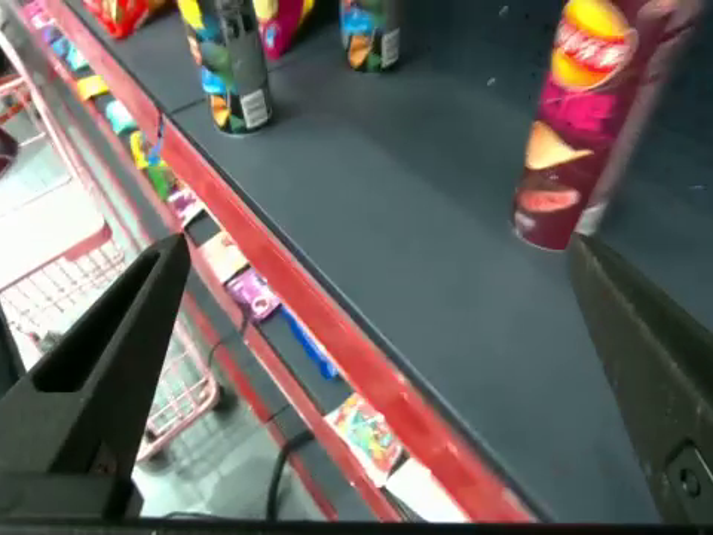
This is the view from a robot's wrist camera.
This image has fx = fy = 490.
camera depth of pixel 413,80 = 0.557 m
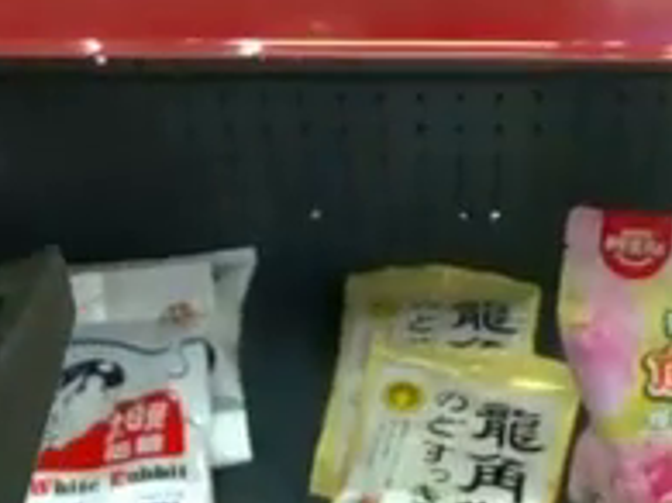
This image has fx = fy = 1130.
camera depth of pixel 315,329 = 0.784 m
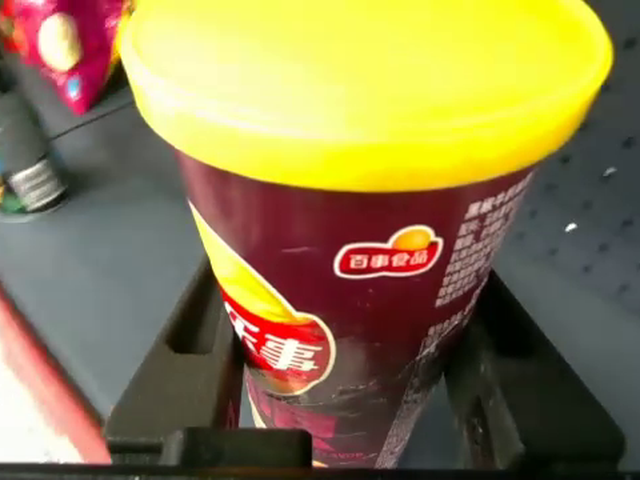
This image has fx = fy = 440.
camera depth of pixel 436,443 = 0.246 m
